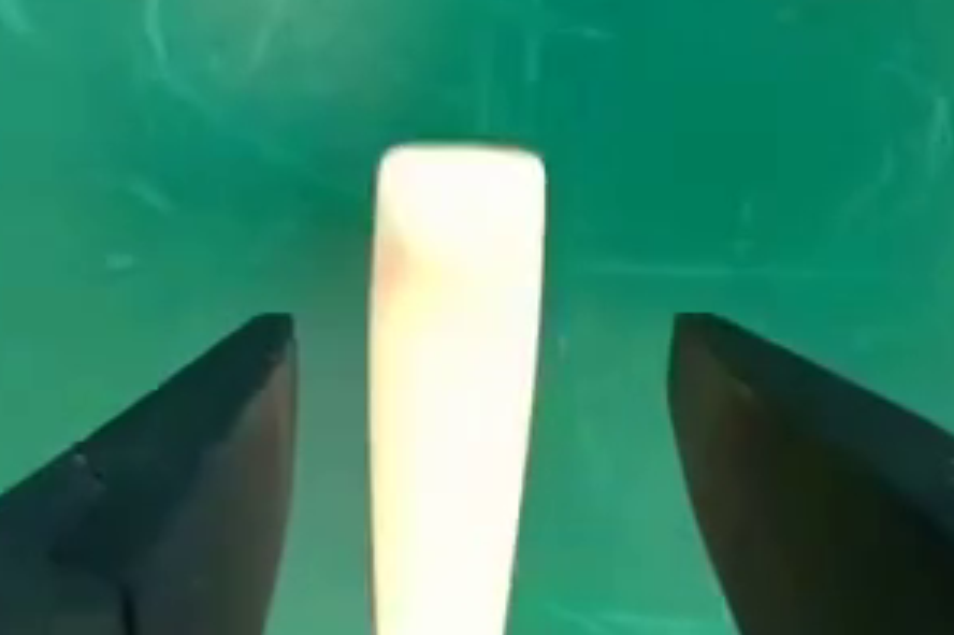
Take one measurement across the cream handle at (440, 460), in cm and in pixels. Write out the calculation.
Real size: about 2.0 cm
Edges: (368, 458), (526, 464)
Apparent size = sqrt((526 - 368)^2 + (464 - 458)^2) = 158 px
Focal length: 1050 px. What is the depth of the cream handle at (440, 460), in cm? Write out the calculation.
Depth = focal length * real size / apparent size = 1050 * 2.0 / 158 = 13.3 cm
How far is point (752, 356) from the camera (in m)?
0.094
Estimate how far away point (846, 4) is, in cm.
12.0
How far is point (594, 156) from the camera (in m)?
0.126
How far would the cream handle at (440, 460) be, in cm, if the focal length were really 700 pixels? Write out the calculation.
Depth = focal length * real size / apparent size = 700 * 2.0 / 158 = 8.9 cm
